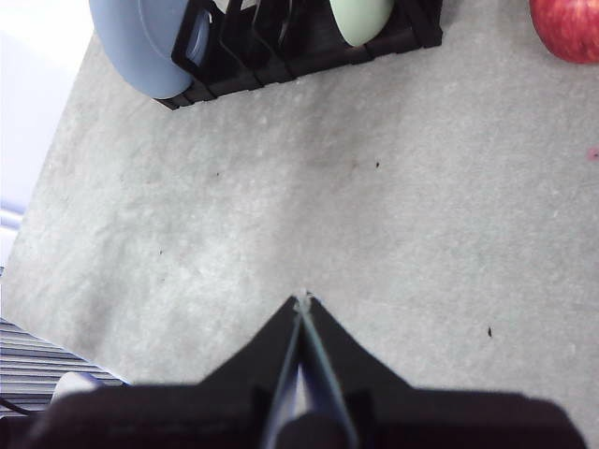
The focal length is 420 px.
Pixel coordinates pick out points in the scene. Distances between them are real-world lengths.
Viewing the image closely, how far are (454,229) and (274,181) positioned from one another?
200 mm

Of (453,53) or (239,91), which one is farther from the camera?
(239,91)

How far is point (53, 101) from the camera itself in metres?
1.038

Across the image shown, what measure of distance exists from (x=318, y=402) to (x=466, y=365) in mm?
217

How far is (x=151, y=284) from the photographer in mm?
518

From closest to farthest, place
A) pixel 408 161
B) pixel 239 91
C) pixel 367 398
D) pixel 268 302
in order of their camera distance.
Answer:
pixel 367 398, pixel 408 161, pixel 268 302, pixel 239 91

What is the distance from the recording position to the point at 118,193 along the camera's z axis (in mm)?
642

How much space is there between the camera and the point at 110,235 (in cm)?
61.4

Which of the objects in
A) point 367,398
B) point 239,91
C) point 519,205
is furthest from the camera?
point 239,91

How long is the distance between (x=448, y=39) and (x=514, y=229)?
18.3 cm

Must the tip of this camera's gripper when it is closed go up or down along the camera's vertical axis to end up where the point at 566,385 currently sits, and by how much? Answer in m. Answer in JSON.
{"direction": "down", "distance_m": 0.069}

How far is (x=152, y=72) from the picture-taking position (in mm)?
498

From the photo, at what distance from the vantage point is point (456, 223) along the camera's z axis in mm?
315

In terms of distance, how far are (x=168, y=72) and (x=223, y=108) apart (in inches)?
2.98

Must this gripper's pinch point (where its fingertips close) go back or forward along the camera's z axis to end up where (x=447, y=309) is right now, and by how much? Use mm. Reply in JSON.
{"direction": "forward", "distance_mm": 166}

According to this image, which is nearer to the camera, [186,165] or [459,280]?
[459,280]

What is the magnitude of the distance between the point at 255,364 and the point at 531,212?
260mm

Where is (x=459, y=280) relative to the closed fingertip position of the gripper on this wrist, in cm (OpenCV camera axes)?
(10.8, 1.5, 16.8)

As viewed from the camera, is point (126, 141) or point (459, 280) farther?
point (126, 141)

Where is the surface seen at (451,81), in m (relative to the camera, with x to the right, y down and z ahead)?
(0.121, -0.119, 0.355)

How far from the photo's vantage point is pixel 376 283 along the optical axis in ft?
1.111

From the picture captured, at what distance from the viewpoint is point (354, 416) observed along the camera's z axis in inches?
2.65

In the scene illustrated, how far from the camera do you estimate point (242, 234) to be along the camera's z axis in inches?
17.64

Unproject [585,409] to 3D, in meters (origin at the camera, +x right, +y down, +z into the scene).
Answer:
(0.157, 0.105, 0.238)

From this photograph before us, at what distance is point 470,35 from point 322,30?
0.166 meters

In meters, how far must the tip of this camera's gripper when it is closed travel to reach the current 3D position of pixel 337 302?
0.226

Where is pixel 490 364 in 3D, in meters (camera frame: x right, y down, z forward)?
(0.119, 0.091, 0.274)
